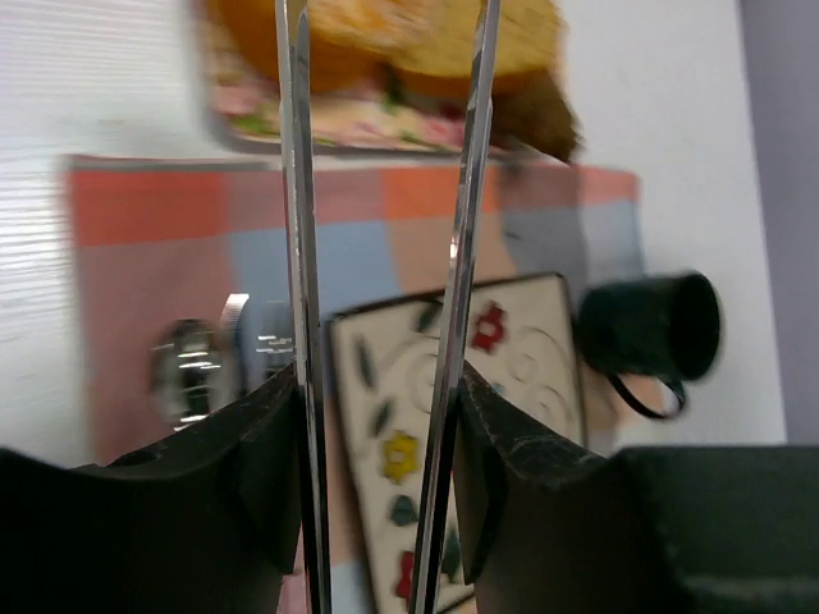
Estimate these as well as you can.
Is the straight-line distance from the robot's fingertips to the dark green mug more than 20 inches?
no
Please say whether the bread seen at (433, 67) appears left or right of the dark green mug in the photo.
left
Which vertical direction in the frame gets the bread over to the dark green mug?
down
